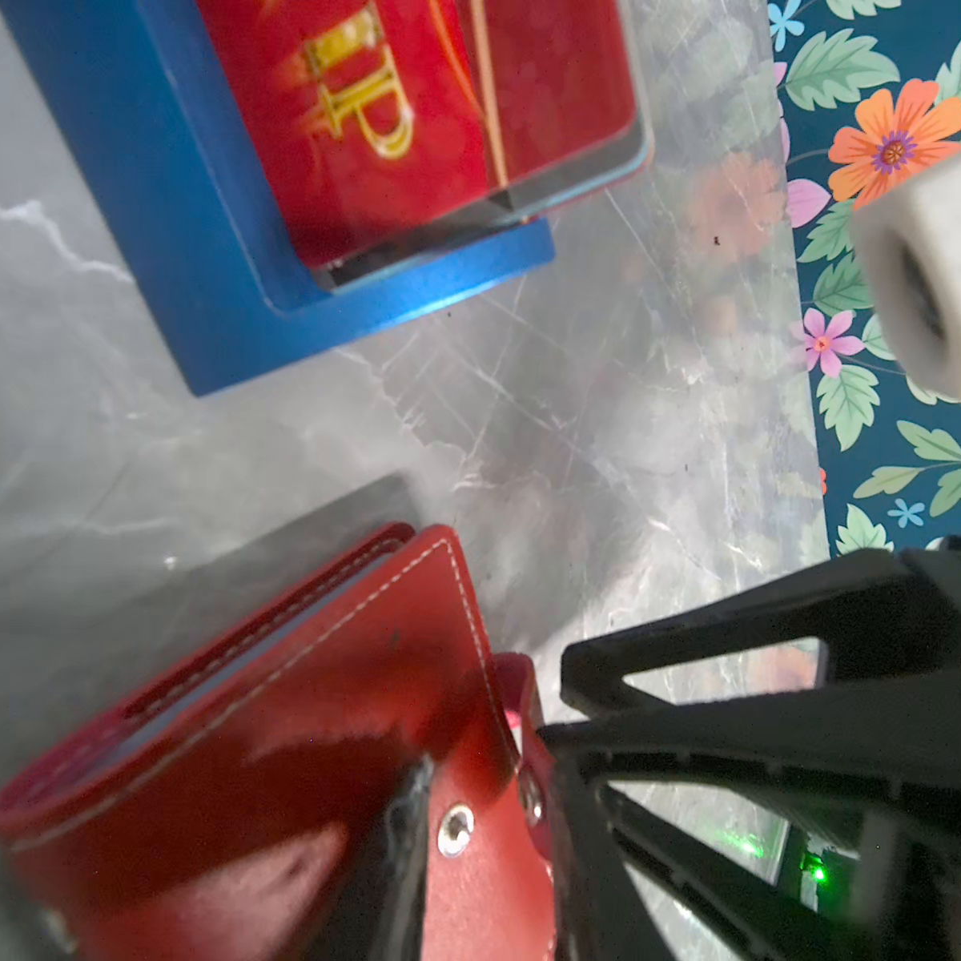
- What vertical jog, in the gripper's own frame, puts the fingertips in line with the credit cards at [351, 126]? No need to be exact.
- Up 10 centimeters.
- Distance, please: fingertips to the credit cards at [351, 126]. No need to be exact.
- Roughly 10 centimeters.
